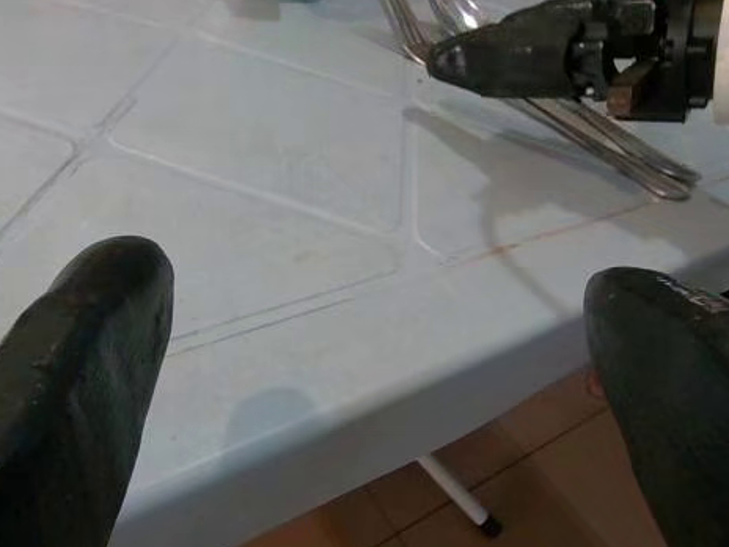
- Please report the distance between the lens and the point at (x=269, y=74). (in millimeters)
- It's about 287 millimeters away.
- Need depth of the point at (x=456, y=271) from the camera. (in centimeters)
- 20.7 centimeters, roughly.
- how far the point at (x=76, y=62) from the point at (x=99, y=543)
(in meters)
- They're about 0.235 meters apart.
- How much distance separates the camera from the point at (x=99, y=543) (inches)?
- Roughly 2.9 inches.
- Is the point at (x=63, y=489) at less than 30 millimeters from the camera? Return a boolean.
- false
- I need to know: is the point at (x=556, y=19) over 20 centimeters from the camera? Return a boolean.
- true
